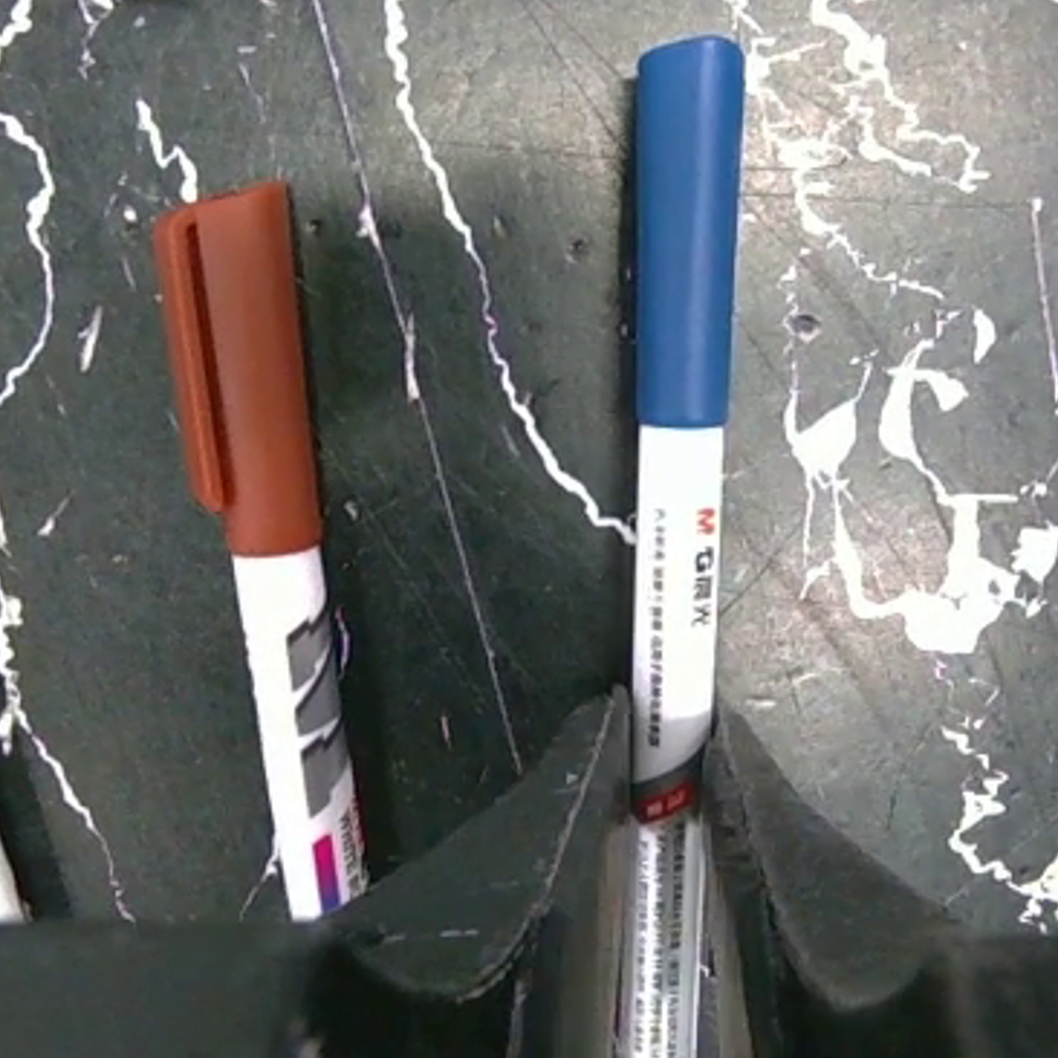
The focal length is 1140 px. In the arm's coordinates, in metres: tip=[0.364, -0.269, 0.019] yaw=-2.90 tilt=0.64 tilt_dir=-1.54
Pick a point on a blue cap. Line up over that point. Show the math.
Blue cap: at (692, 82)
Where the gripper would land: (662, 727)
Offset right in the image ~ 0.002 m
Offset up in the image ~ 0.077 m
Image right, in the arm's axes = (cos(yaw), sin(yaw)) = (cos(-2.90), sin(-2.90)) = (-0.971, -0.239)
Image up, in the arm's axes = (-sin(yaw), cos(yaw)) = (0.239, -0.971)
Move = offset right * image right + offset up * image up = 0.002 * (-0.971, -0.239) + 0.077 * (0.239, -0.971) = (0.016, -0.075) m
Goal = tip + move = (0.364, -0.269) + (0.016, -0.075) = (0.380, -0.344) m
Length of the move = sqrt(0.016**2 + (-0.075)**2) = 0.077 m
Lined up before the move (within 0.02 m)? 0.077 >= 0.02, so no
